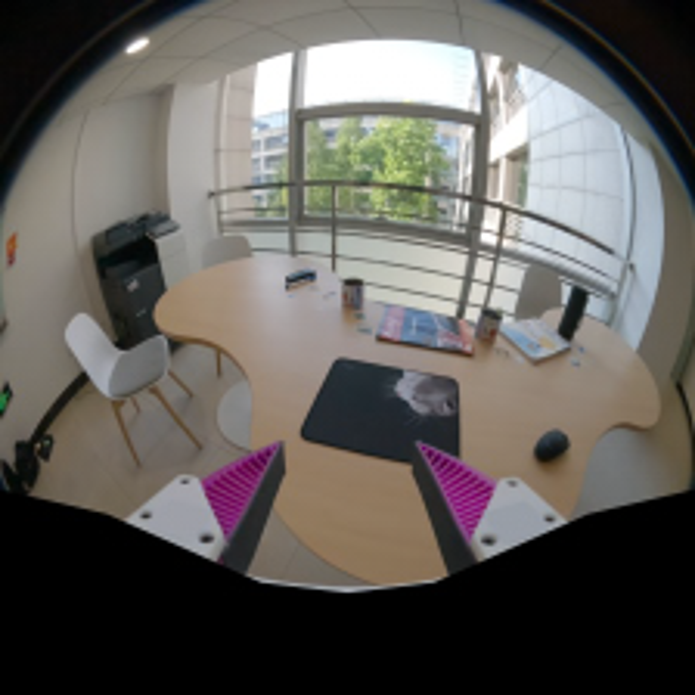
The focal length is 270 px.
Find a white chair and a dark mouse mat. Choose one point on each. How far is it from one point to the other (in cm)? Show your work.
White chair: at (125, 367), depth ≈ 99.9 cm
Dark mouse mat: at (383, 401), depth ≈ 54.9 cm
Difference across the image ≈ 117.8 cm
Depth difference = 99.9 - 54.9 = 45.0 cm
Straight-line distance = √(difference across the image² + depth difference²) = √(117.8² + 45.0²) = 126.1 cm
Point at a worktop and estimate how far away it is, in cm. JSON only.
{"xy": [296, 327], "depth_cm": 78.2}
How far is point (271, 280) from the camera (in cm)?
108.5
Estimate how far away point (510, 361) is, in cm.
66.9
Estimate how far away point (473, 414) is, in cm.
51.9
